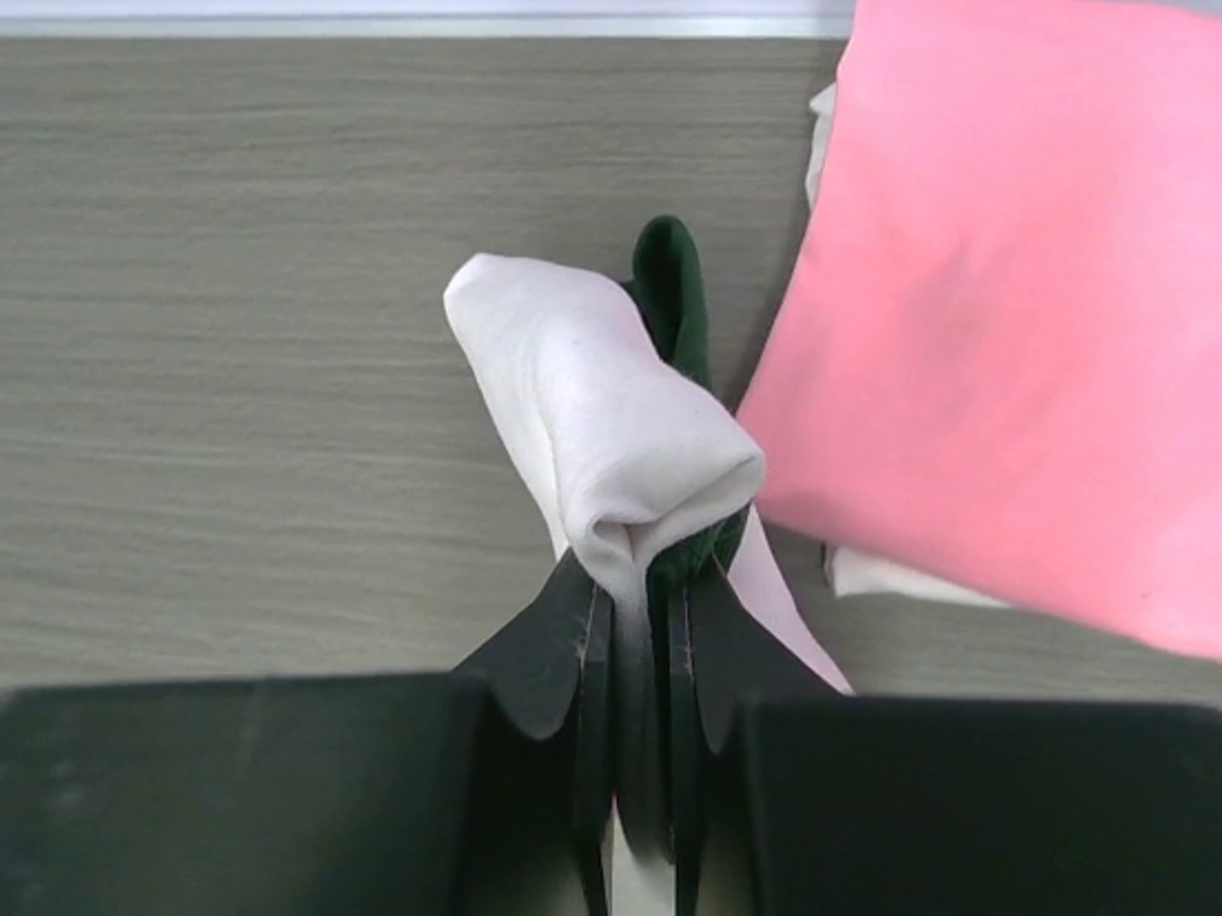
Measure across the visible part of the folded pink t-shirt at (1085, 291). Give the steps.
Actual size ≈ 21.9 cm
Opposite edges: (1028, 607), (1138, 4)
Size in the image = sqrt((1138 - 1028)^2 + (607 - 4)^2) = 613 px
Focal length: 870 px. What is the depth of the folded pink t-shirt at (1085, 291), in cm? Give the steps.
Depth = focal length * actual size / size in the image = 870 * 21.9 / 613 = 31.1 cm
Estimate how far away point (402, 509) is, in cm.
39.1
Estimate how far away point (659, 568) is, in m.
0.112
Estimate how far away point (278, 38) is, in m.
0.421
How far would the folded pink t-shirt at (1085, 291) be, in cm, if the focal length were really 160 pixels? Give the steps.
Depth = focal length * actual size / size in the image = 160 * 21.9 / 613 = 5.7 cm
